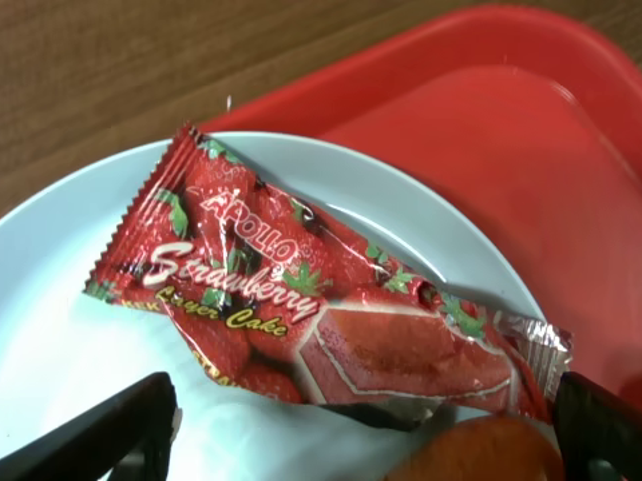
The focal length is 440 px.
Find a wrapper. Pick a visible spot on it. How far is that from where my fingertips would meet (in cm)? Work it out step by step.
Where the fingertips would meet: at (364, 395), depth ≈ 9.5 cm
Wrapper: at (312, 322), depth ≈ 11.1 cm
Ahead = object depth - fingertip depth = 11.1 - 9.5 = 1.6 cm
Right of the fingertips ≈ -1.3 cm
Down from the fingertips ≈ -1.3 cm
Distance = sqrt(ahead^2 + right^2 + down^2) = sqrt(1.6^2 + (-1.3)^2 + (-1.3)^2) = 2.4 cm
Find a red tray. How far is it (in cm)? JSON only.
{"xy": [496, 100], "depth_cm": 15.7}
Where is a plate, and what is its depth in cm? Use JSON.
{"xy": [44, 349], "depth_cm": 12.8}
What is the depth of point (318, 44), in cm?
16.8
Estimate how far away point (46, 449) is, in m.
0.06
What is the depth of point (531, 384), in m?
0.10
